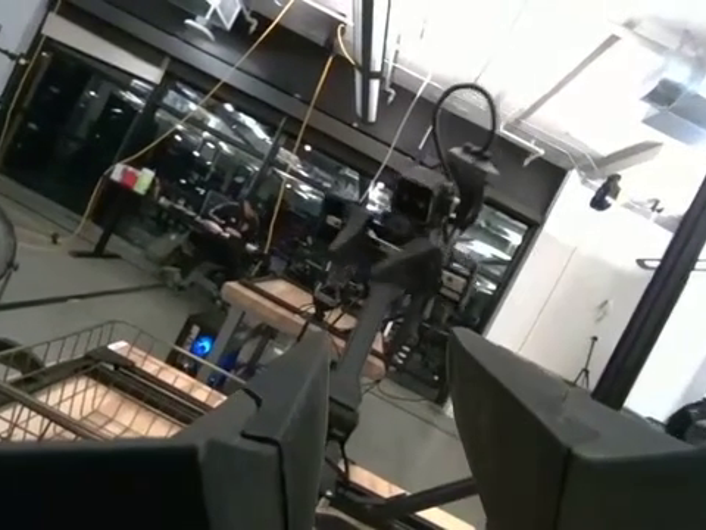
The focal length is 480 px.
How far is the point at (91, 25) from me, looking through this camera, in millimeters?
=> 4704 mm
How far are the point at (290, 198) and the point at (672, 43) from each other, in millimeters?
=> 3209 mm
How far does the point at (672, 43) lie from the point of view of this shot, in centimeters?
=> 275 cm
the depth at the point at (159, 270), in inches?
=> 172 in
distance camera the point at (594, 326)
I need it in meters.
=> 4.26 m
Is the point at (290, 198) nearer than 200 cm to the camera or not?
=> No
